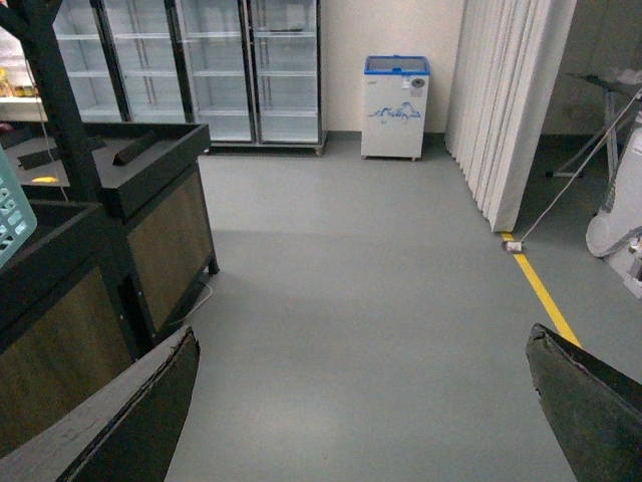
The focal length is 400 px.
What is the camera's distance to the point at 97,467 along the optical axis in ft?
0.215

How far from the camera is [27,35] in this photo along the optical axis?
0.788 m

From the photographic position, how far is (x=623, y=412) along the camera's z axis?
0.071 m

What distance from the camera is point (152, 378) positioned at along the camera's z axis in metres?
0.079

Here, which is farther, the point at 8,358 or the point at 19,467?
the point at 8,358

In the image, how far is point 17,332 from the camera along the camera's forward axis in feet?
2.458

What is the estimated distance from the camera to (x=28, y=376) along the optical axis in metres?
0.782

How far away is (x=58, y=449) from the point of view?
0.205ft

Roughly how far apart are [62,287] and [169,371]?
3.065 feet

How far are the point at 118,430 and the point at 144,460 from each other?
1.3 cm

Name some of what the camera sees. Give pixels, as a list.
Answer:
- small white freezer (395, 106)

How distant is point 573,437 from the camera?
83 millimetres

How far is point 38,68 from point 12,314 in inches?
19.87

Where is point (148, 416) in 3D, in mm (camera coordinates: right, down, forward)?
(-34, 34, 78)

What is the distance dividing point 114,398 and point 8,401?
35.68 inches

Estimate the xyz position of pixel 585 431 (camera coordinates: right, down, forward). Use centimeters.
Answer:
(5.3, 3.8, 8.0)
